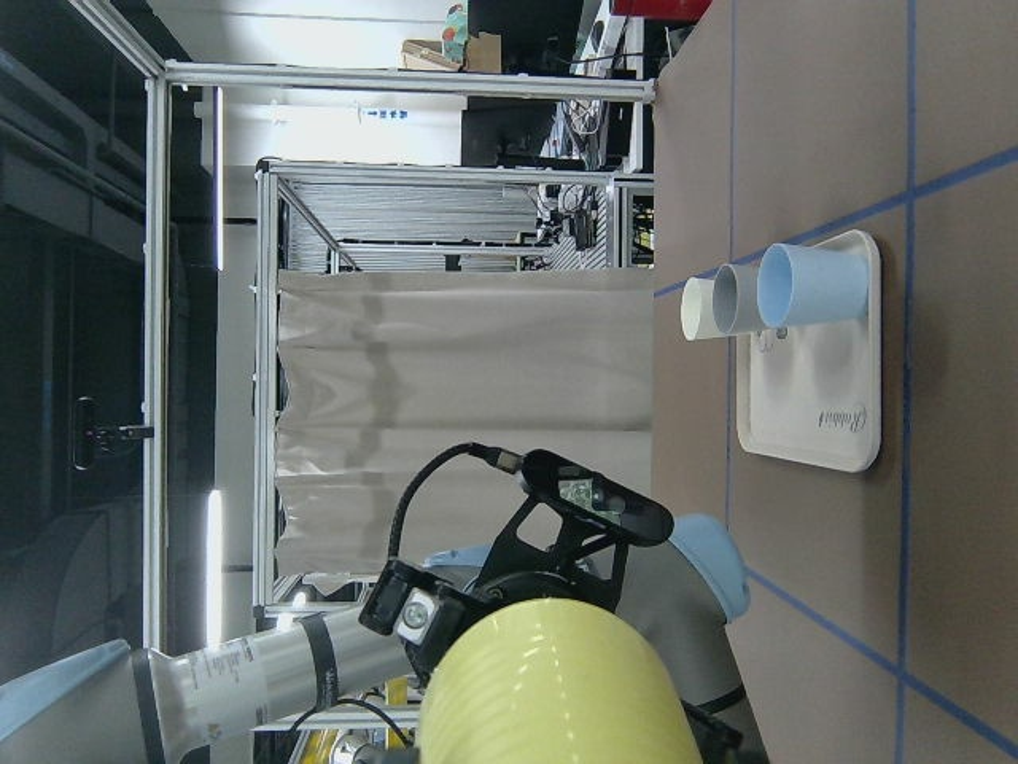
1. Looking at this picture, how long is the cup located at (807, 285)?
around 9.5 centimeters
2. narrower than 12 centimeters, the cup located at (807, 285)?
yes
